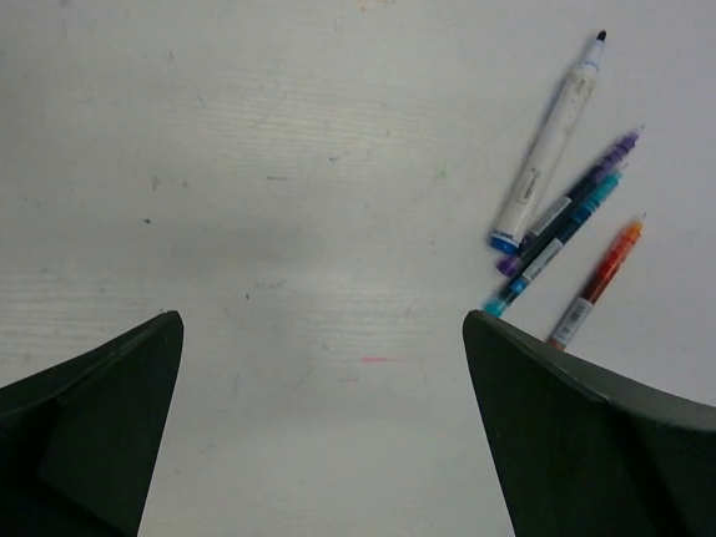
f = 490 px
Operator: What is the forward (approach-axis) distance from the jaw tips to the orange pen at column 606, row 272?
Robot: I'd say 4 inches.
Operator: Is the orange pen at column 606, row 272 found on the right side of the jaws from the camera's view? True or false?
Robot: true
